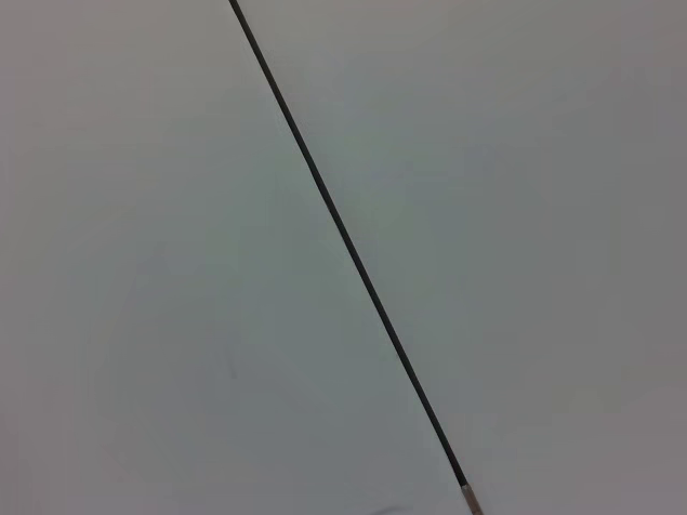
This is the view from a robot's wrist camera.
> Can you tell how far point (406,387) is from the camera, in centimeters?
The depth is 30.8 centimeters.
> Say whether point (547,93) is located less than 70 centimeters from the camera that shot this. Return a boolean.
True
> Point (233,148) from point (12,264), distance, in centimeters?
The distance is about 12.6 centimeters.
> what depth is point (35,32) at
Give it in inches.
Roughly 13.5 inches from the viewpoint.
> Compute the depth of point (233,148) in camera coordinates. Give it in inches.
The depth is 12.9 inches.
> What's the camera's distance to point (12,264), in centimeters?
The camera is 33.5 centimeters from point (12,264).
